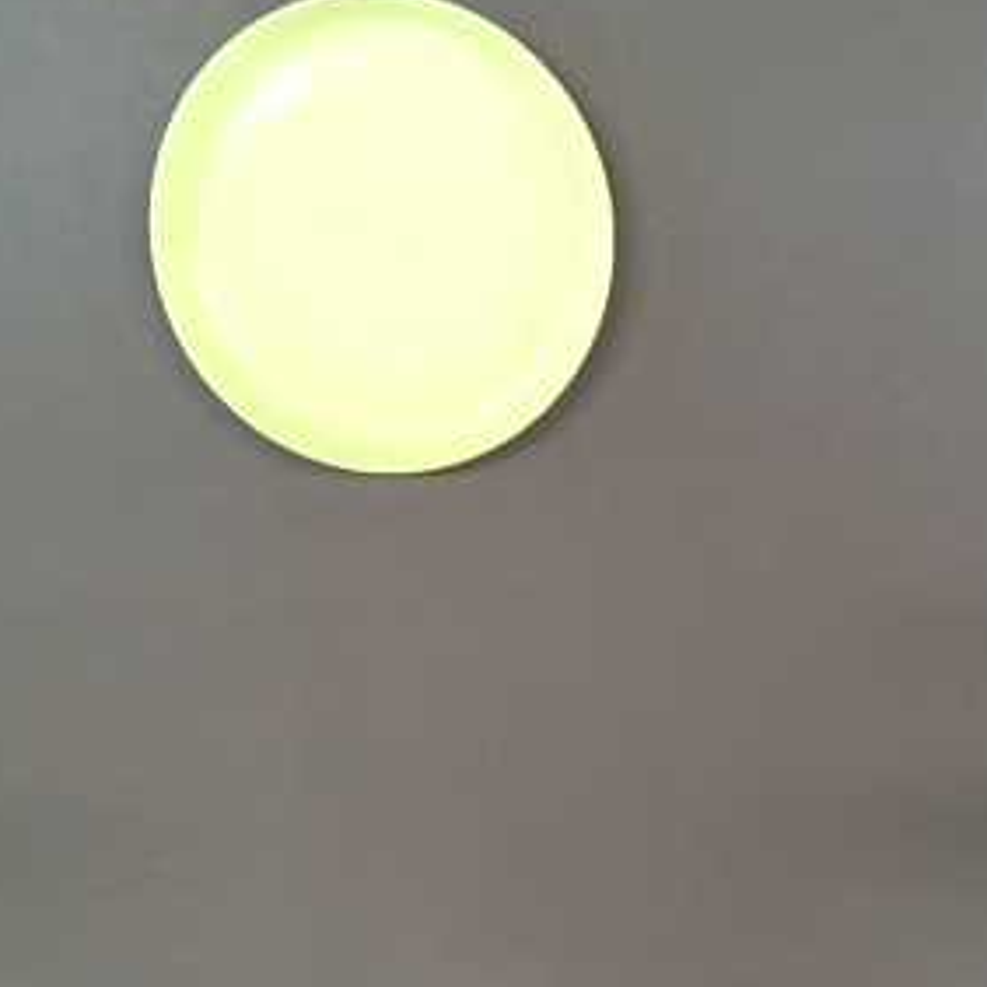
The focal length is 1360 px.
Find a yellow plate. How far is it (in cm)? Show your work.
Pixel: (376, 201)
Endpoints: (152, 231), (610, 231)
Apparent span = 610 - 152 = 458 px
Real span ≈ 18.4 cm
Depth = focal length · real span / apparent span = 1360 · 18.4 / 458 = 54.6 cm
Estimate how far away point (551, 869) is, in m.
0.641
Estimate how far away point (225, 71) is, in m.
0.526
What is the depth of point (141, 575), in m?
0.597
